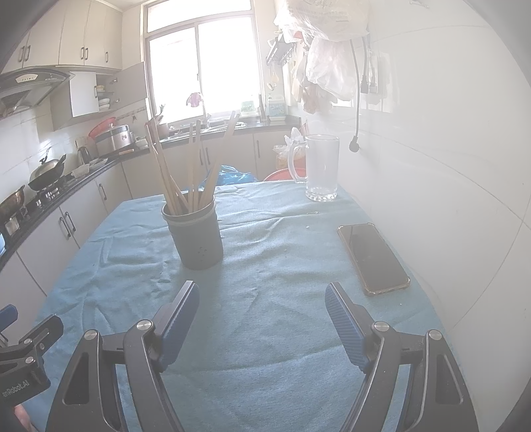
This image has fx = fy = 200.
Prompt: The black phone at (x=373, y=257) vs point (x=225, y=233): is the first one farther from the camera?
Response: no

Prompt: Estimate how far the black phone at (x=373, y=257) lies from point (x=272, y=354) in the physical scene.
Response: About 21.3 cm.

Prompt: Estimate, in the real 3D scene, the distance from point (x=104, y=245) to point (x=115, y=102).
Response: I get 203.8 cm.

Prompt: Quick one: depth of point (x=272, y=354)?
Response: Close to 19.2 cm.

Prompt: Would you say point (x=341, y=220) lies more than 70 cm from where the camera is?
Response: no

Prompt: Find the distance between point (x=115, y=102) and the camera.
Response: Its depth is about 139.6 cm.

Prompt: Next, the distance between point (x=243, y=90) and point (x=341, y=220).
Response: Looks like 184.4 cm.

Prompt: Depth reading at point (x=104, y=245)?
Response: The depth is 38.1 cm.

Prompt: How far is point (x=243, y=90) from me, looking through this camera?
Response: It's 163.2 cm away.

